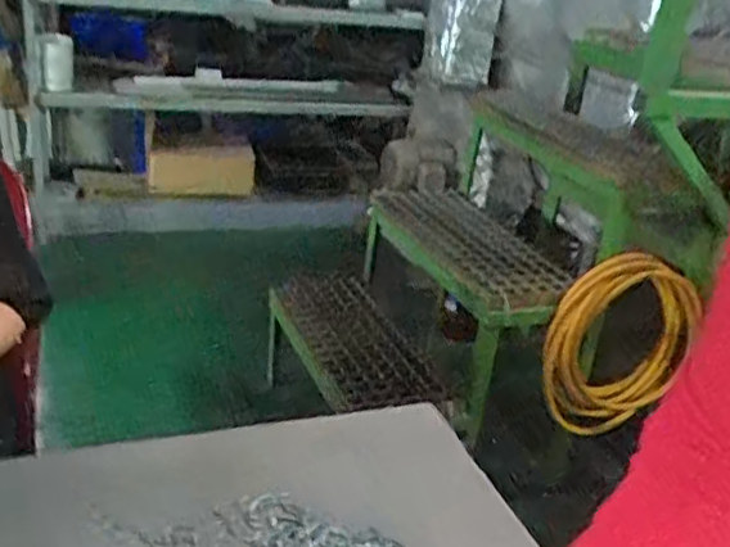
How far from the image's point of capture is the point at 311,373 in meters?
2.426

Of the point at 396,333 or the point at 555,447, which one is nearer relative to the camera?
the point at 555,447

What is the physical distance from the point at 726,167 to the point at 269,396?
149.0 cm

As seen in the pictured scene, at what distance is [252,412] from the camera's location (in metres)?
2.492

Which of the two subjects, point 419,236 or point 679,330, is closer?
point 679,330

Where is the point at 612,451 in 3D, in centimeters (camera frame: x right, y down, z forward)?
(58.8, 42.3, 182.8)

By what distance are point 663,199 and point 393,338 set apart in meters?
1.178

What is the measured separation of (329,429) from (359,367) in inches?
65.48

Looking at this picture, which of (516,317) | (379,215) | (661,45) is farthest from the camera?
(379,215)

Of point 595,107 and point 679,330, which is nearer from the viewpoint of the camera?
point 679,330

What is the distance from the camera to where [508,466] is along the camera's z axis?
1.808 m

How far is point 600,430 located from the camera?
183.0 centimetres

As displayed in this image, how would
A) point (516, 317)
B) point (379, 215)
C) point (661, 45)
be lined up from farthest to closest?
point (379, 215) > point (516, 317) > point (661, 45)

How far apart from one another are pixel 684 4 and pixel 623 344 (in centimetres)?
78.3

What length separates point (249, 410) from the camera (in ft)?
8.158

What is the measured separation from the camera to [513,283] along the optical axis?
5.583ft

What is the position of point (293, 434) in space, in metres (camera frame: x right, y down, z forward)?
(-0.084, 0.191, 0.911)

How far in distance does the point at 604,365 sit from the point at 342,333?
88.7cm

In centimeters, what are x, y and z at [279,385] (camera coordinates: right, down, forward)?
(-27.3, 35.9, 245.7)

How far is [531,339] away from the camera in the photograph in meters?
1.803

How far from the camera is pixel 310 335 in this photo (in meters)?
2.342

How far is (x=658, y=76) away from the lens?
1.549 m

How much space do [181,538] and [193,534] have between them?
0.037 ft
